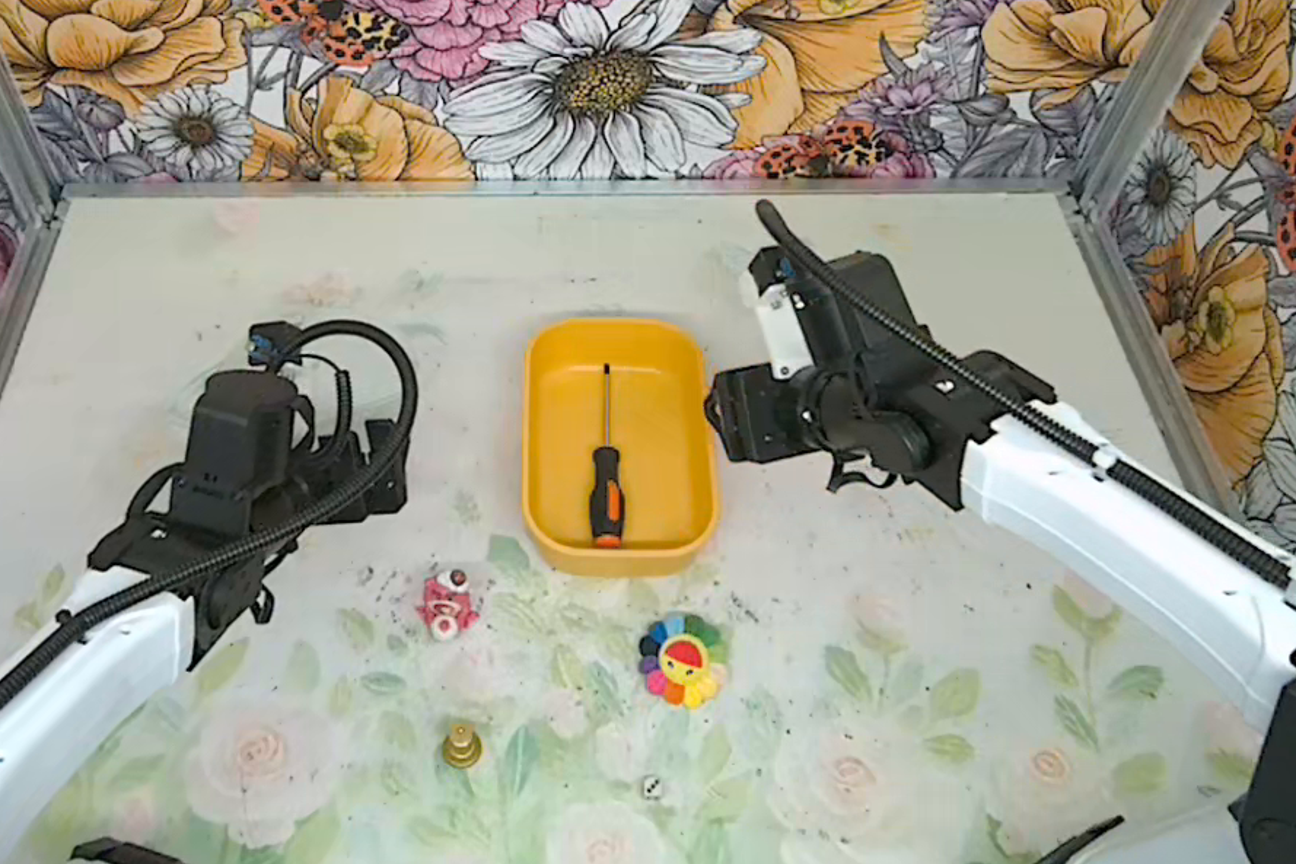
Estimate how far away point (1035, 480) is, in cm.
55.4
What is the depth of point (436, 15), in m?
1.104
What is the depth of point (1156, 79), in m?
1.144
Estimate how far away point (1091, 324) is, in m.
1.142
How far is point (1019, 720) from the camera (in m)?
0.869
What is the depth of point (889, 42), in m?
1.142
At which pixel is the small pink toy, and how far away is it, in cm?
(448, 609), 88.0 cm
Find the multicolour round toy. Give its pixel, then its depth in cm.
(682, 656), 88.0 cm
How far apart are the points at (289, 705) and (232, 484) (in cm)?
30.8
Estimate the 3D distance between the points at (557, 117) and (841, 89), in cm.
30.5
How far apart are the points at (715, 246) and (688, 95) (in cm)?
16.5
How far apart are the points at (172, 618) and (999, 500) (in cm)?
43.5
